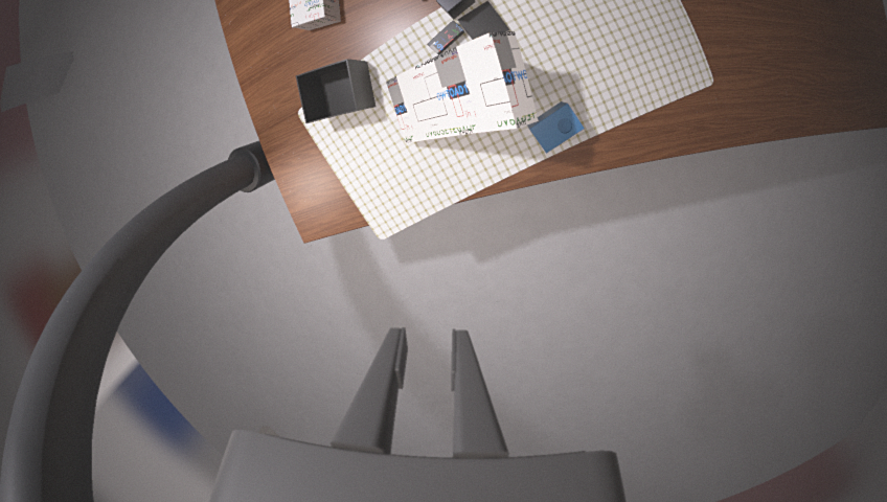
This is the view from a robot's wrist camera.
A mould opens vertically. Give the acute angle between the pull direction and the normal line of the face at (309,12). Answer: 0 degrees
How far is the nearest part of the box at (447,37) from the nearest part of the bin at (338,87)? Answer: 10 centimeters
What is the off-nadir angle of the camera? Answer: 29 degrees
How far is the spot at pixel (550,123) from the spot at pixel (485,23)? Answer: 17 centimeters
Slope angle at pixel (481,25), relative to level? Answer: 0 degrees
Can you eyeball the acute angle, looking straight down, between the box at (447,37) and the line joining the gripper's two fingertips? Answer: 43 degrees
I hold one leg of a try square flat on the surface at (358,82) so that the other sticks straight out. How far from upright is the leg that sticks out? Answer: 90 degrees
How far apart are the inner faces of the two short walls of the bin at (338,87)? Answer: 8 centimeters
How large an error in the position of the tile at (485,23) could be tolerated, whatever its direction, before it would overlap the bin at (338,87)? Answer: 15 centimeters
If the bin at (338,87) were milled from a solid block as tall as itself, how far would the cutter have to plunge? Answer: 7 centimeters
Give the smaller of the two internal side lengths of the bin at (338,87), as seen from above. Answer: 7 centimeters
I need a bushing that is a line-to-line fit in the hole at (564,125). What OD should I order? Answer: 2 centimeters
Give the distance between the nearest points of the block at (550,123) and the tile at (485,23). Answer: 13 centimeters
